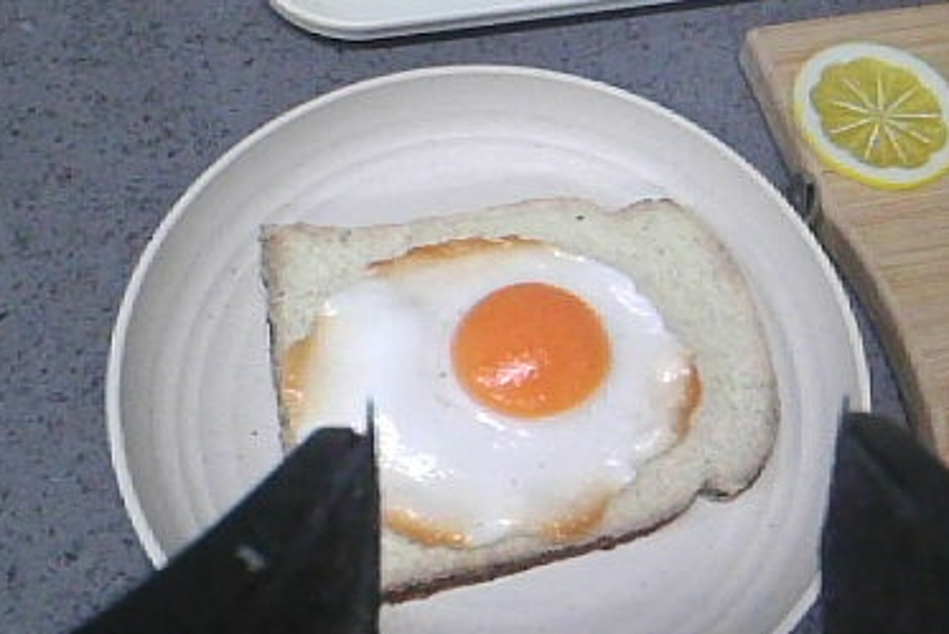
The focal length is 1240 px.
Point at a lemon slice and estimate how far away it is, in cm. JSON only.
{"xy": [876, 110], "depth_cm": 40.8}
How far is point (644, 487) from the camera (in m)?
0.321
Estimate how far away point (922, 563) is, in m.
0.092
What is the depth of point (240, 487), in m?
0.321
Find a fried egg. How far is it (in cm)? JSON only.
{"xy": [520, 373], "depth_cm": 32.5}
